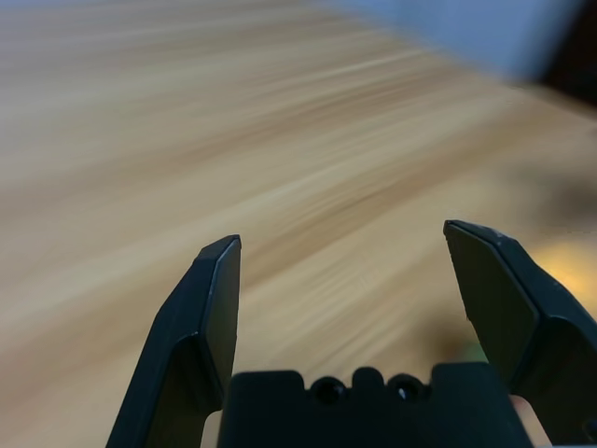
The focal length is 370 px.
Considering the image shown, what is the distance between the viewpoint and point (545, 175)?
47.7 cm

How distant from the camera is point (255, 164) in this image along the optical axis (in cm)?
43.3

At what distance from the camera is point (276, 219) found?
371 mm

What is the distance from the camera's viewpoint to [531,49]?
847mm

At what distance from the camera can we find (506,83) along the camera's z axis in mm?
687

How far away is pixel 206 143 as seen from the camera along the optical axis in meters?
0.453

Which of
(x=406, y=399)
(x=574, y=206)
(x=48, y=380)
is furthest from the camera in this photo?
(x=574, y=206)

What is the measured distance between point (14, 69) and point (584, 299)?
76.0cm

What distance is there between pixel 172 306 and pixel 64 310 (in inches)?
9.68

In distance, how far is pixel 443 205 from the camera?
0.412 m

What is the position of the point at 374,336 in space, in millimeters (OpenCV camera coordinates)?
(59, 86, 286)

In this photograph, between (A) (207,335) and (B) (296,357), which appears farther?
(B) (296,357)

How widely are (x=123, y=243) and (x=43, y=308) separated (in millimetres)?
79

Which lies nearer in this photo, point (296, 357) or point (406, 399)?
point (406, 399)

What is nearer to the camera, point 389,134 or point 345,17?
point 389,134

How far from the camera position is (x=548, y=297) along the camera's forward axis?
0.078 m

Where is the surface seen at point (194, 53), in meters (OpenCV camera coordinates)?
(-0.176, -0.293, 0.627)

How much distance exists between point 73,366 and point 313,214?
0.788ft

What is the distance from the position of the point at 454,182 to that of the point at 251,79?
344 millimetres

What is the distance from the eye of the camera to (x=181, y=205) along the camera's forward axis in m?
0.371

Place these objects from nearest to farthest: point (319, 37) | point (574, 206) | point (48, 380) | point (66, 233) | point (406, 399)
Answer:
point (406, 399) → point (48, 380) → point (66, 233) → point (574, 206) → point (319, 37)

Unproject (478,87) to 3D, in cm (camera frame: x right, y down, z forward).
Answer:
(32.1, -24.7, 65.4)

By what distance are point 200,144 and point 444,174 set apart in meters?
0.303
